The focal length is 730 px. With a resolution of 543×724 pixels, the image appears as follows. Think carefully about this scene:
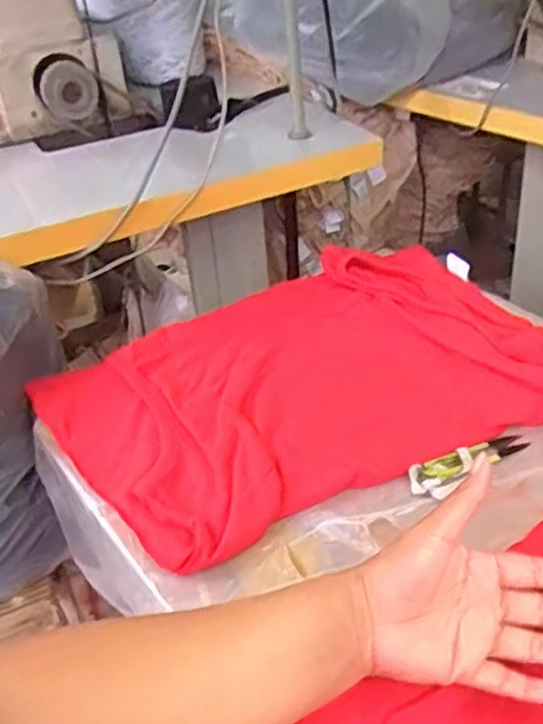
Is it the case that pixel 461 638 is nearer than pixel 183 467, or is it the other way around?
pixel 461 638

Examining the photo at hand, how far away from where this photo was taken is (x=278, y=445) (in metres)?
0.633

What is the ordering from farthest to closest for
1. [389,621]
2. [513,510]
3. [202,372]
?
1. [202,372]
2. [513,510]
3. [389,621]

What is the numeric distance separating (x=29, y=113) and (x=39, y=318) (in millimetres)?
334

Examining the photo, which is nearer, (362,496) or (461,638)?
(461,638)

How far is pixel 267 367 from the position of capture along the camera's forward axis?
0.732 m

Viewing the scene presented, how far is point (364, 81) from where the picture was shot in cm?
111.3

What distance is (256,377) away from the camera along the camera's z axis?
72.0cm

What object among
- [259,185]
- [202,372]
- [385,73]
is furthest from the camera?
[385,73]

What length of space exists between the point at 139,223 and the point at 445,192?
864 millimetres

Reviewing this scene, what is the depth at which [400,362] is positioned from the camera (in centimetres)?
71.5

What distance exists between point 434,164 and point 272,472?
100.6 cm

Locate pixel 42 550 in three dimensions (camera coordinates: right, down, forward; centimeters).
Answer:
(-23.4, 19.3, 75.1)

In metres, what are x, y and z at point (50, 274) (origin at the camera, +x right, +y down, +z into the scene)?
(-0.247, -0.097, 0.839)

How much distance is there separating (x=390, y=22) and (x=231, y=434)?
0.742 m

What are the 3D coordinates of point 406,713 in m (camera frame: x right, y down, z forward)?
(0.076, 0.199, 0.396)

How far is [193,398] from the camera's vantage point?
69.6cm

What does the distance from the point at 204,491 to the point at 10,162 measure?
58.7 cm

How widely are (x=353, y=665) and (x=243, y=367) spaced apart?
41.6 centimetres

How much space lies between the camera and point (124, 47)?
1101mm

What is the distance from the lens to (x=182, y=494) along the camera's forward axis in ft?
1.894

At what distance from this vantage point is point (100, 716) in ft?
1.040
